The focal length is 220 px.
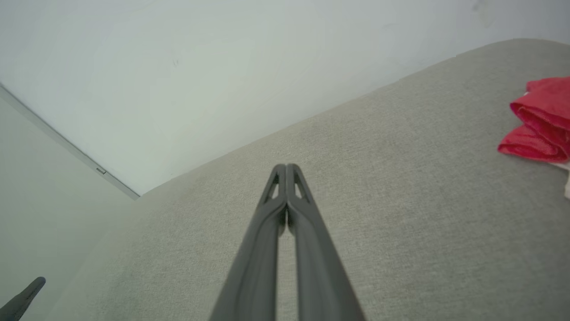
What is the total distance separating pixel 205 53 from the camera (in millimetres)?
614

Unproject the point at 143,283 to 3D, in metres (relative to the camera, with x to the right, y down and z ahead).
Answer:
(-0.224, 0.199, 0.337)

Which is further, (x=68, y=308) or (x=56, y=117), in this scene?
(x=56, y=117)

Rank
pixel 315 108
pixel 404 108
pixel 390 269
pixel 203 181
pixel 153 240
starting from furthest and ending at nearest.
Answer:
pixel 315 108
pixel 203 181
pixel 153 240
pixel 404 108
pixel 390 269

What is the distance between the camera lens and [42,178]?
2.587 ft

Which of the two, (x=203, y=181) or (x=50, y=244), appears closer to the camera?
(x=203, y=181)

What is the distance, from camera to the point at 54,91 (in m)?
0.750

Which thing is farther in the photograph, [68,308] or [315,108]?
[315,108]

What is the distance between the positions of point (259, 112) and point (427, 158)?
21.26 inches

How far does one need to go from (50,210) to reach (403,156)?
1.165m

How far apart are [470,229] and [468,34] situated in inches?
22.61

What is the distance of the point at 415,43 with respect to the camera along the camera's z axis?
1.774 ft

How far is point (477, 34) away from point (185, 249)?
0.789m

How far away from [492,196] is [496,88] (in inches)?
7.17

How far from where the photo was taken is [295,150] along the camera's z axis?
1.318ft

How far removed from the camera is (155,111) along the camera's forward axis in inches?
29.63

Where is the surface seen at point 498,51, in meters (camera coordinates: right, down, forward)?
(0.359, -0.177, 0.347)

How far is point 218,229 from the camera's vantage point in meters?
0.338

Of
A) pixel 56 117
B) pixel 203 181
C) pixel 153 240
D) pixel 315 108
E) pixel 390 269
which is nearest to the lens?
pixel 390 269

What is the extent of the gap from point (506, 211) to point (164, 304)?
395 millimetres

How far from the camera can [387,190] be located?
0.795ft

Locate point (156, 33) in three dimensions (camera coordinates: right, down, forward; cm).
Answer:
(-35.5, -34.6, 59.7)

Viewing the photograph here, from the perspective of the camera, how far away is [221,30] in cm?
57.4
